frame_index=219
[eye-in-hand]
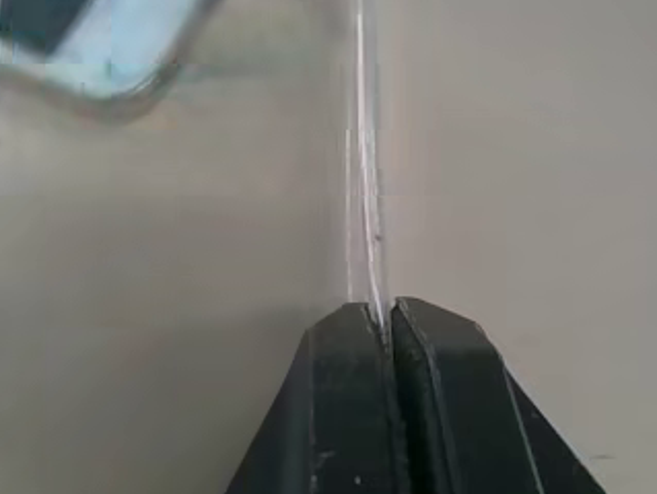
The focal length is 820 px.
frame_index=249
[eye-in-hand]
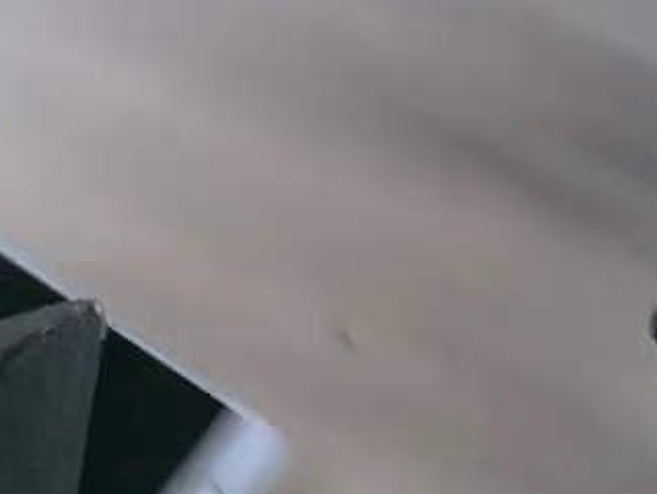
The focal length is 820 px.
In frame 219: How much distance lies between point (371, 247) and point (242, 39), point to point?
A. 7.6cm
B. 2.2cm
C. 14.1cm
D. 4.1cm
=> D.
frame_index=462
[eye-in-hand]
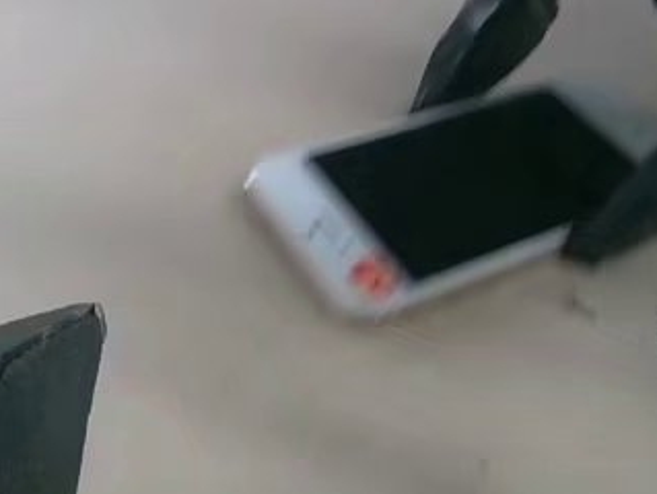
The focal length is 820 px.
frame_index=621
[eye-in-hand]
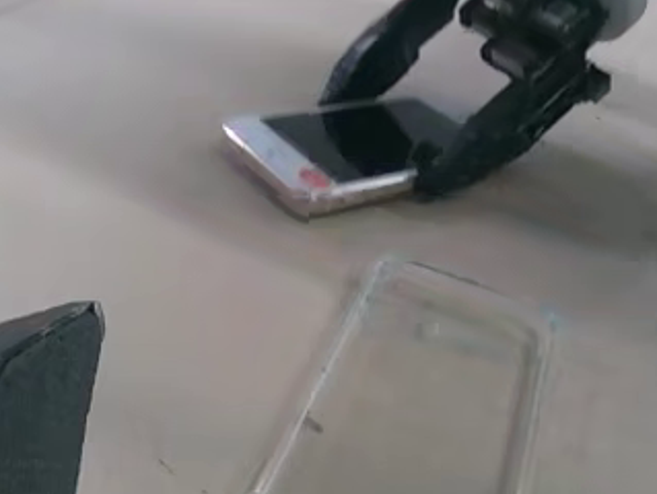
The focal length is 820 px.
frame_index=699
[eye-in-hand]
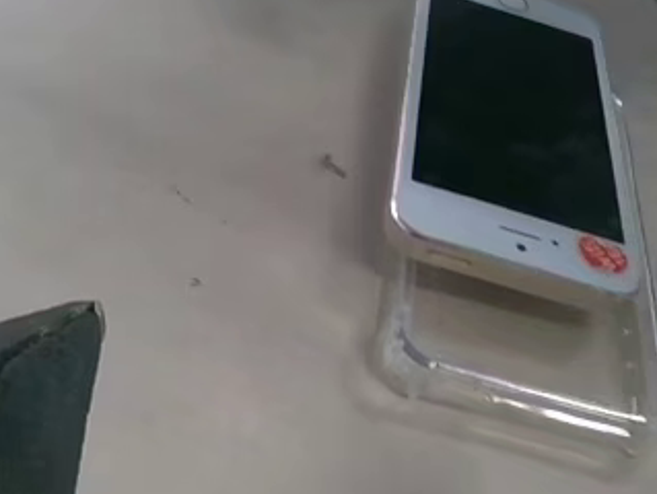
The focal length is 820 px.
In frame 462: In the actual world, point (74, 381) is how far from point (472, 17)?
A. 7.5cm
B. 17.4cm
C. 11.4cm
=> B.
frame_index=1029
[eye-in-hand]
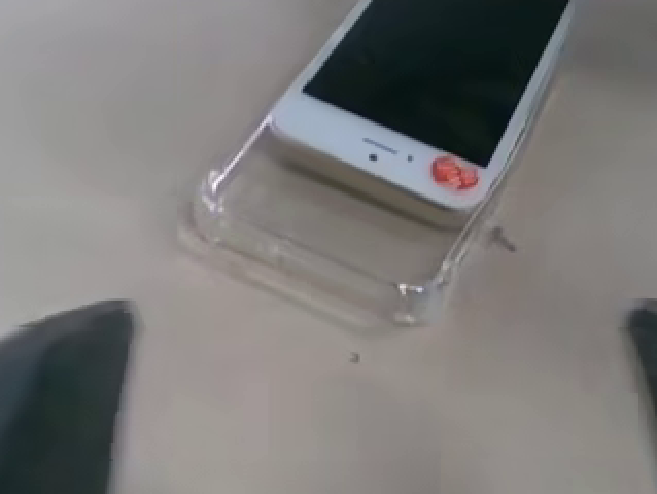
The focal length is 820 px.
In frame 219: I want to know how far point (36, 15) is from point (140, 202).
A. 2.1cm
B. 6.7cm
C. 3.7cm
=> C.
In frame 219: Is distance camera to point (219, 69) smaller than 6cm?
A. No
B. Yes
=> A.
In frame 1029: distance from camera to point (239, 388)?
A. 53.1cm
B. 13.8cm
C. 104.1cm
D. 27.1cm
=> B.
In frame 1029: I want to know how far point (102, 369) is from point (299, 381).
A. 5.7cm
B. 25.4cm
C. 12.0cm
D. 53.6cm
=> A.
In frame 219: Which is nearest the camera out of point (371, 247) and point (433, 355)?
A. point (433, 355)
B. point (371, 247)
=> A.
